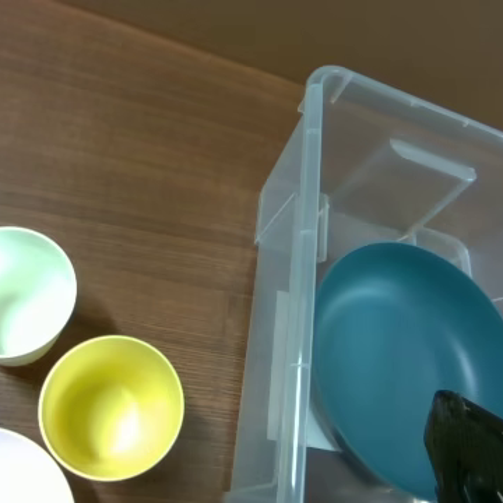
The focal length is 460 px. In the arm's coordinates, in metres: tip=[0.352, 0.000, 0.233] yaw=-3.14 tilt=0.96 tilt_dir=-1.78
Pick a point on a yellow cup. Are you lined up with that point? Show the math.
Yellow cup: at (109, 414)
Going straight down, the gripper lands at: (108, 457)
Offset right in the image ≈ -0.001 m
Offset up in the image ≈ 0.028 m
Image right, in the arm's axes = (cos(yaw), sin(yaw)) = (cos(-3.14), sin(-3.14)) = (-1.000, -0.002)
Image up, in the arm's axes = (-sin(yaw), cos(yaw)) = (0.002, -1.000)
Move = offset right * image right + offset up * image up = -0.001 * (-1.000, -0.002) + 0.028 * (0.002, -1.000) = (0.001, -0.028) m
Goal = tip + move = (0.352, 0.000) + (0.001, -0.028) = (0.353, -0.028) m
Distance to move = sqrt(0.001^2 + (-0.028)^2) = 0.028 m
Lined up (within 0.02 m)? 0.028 >= 0.02, so no
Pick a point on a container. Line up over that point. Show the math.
Container: at (396, 172)
Going straight down, the gripper lands at: (108, 457)
Offset right in the image ≈ 0.220 m
Offset up in the image ≈ 0.234 m
Image right, in the arm's axes = (cos(yaw), sin(yaw)) = (cos(-3.14), sin(-3.14)) = (-1.000, -0.002)
Image up, in the arm's axes = (-sin(yaw), cos(yaw)) = (0.002, -1.000)
Move = offset right * image right + offset up * image up = 0.220 * (-1.000, -0.002) + 0.234 * (0.002, -1.000) = (-0.220, -0.234) m
Goal = tip + move = (0.352, 0.000) + (-0.220, -0.234) = (0.132, -0.234) m
Distance to move = sqrt((-0.220)^2 + (-0.234)^2) = 0.321 m
Already lined up (within 0.02 m)? 0.321 >= 0.02, so no
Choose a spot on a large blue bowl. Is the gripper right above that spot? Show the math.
Large blue bowl: at (414, 340)
Going straight down, the gripper lands at: (108, 457)
Offset right in the image ≈ 0.250 m
Offset up in the image ≈ 0.099 m
Image right, in the arm's axes = (cos(yaw), sin(yaw)) = (cos(-3.14), sin(-3.14)) = (-1.000, -0.002)
Image up, in the arm's axes = (-sin(yaw), cos(yaw)) = (0.002, -1.000)
Move = offset right * image right + offset up * image up = 0.250 * (-1.000, -0.002) + 0.099 * (0.002, -1.000) = (-0.250, -0.100) m
Goal = tip + move = (0.352, 0.000) + (-0.250, -0.100) = (0.102, -0.100) m
Distance to move = sqrt((-0.250)^2 + (-0.100)^2) = 0.269 m
Lined up (within 0.02 m)? 0.269 >= 0.02, so no
